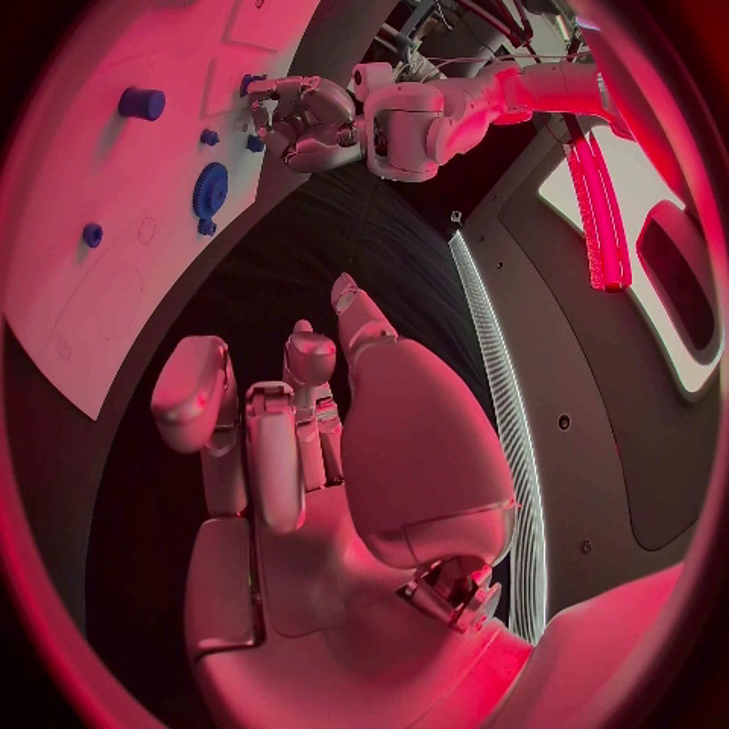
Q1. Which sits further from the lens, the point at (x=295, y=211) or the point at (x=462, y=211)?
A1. The point at (x=462, y=211).

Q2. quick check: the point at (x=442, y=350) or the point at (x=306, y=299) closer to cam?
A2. The point at (x=306, y=299).

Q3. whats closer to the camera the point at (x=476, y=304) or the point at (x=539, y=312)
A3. The point at (x=539, y=312).

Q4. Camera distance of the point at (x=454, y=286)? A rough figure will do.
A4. Around 6 ft.

